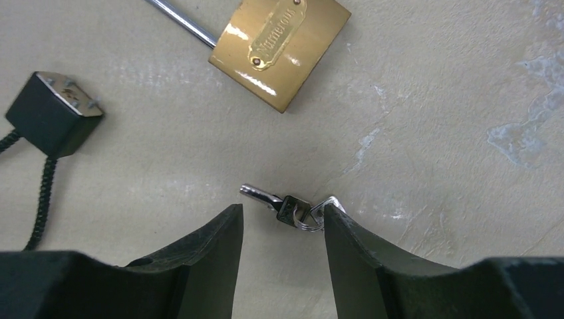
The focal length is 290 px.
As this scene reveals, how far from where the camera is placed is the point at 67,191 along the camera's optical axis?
0.172 metres

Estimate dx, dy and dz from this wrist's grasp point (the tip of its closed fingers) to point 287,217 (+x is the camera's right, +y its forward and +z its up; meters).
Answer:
(0.002, 0.017, -0.005)

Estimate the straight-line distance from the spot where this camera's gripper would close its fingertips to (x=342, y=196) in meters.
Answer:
0.038

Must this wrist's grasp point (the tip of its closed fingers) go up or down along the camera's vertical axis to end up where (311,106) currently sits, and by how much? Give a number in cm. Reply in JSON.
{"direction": "up", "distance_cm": 5.7}

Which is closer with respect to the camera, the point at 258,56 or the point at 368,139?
the point at 258,56

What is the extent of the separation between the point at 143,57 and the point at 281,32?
77 mm

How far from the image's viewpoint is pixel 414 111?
0.153 m

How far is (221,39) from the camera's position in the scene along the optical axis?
0.135m

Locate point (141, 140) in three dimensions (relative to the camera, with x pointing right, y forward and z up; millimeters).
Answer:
(-83, 163, 13)

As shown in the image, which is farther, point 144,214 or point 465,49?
point 144,214

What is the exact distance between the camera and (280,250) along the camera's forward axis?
6.87 inches

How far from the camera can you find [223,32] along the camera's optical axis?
5.27 inches

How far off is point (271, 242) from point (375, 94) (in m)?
0.103

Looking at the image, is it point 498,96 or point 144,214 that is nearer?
point 498,96

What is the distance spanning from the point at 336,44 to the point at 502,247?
151mm

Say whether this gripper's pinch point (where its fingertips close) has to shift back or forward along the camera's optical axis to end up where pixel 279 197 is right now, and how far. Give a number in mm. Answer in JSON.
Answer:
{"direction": "forward", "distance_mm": 19}

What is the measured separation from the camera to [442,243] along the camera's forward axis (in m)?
0.169

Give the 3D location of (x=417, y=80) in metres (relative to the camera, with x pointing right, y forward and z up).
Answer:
(0.068, 0.149, 0.043)

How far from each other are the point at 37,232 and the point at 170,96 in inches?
4.64

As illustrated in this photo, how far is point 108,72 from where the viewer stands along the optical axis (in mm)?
155

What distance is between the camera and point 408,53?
147 millimetres

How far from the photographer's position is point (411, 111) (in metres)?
0.153

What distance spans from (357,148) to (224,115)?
0.246ft

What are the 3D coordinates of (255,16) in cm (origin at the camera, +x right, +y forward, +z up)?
(-1.5, 13.1, 6.7)

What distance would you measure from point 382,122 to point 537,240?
0.116m
